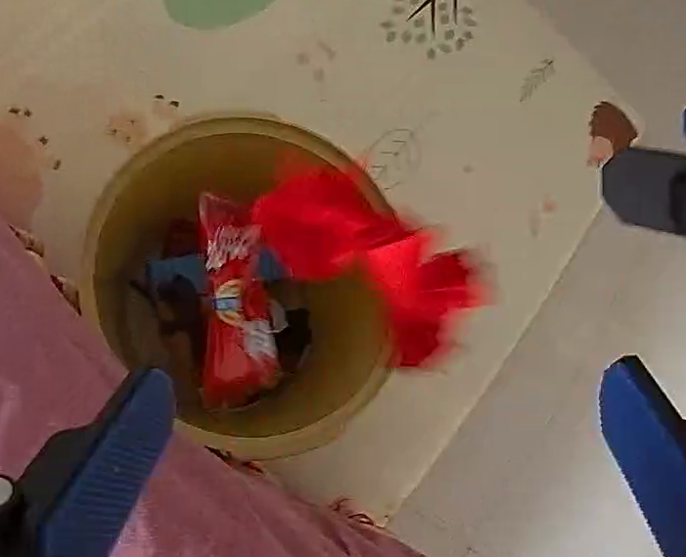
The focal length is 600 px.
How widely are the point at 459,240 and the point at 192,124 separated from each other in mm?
473

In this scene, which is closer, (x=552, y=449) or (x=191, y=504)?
(x=191, y=504)

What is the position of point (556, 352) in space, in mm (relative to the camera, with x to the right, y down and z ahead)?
(329, 121, 893)

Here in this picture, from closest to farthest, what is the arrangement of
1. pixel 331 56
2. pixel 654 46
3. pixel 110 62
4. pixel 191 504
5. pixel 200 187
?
pixel 191 504, pixel 200 187, pixel 110 62, pixel 331 56, pixel 654 46

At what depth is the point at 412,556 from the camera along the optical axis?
43.6cm

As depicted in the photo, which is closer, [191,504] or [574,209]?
[191,504]

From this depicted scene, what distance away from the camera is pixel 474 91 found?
892 mm

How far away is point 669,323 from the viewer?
979 mm

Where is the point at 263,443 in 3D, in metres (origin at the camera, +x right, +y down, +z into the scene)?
(-0.064, 0.133, 0.468)

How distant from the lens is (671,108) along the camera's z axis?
1051 millimetres

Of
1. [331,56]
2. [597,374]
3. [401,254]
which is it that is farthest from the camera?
[597,374]

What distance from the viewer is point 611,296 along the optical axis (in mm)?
944

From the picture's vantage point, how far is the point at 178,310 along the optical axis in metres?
0.645

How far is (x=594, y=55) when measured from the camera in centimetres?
100.6

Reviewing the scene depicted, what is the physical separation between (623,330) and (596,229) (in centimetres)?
18.0

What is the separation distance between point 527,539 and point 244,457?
23.05 inches

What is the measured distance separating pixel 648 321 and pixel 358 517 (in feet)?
2.245

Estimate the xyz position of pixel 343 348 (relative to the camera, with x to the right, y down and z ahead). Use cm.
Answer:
(0.1, 7.3, 62.6)

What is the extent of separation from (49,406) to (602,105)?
1.004m

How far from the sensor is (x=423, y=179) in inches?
33.37

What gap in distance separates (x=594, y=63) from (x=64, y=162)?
917mm

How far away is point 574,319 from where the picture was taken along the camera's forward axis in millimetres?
913
